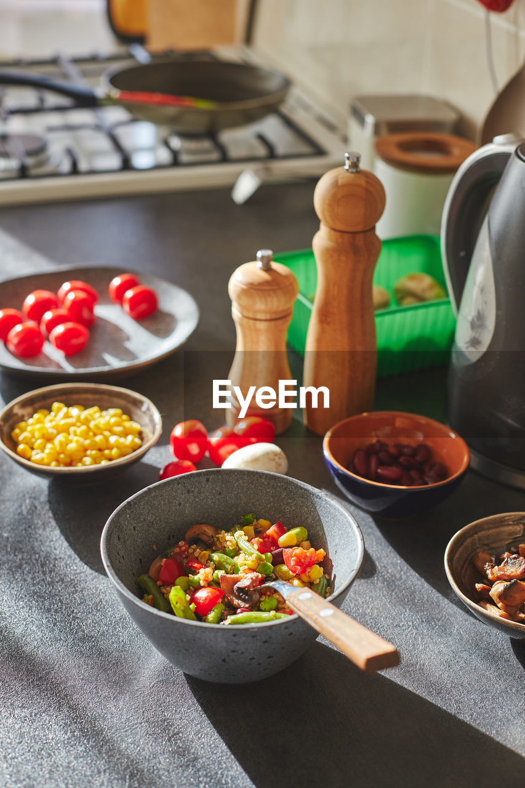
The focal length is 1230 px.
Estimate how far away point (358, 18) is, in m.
1.476
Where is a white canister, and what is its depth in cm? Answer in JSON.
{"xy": [416, 180], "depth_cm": 113.4}
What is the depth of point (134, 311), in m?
1.101
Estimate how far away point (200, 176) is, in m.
1.397
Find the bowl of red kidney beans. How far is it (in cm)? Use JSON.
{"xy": [395, 461], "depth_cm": 90.1}
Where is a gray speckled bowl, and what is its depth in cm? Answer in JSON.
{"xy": [224, 511], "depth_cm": 84.9}
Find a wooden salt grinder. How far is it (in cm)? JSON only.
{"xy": [343, 295], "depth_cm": 93.6}
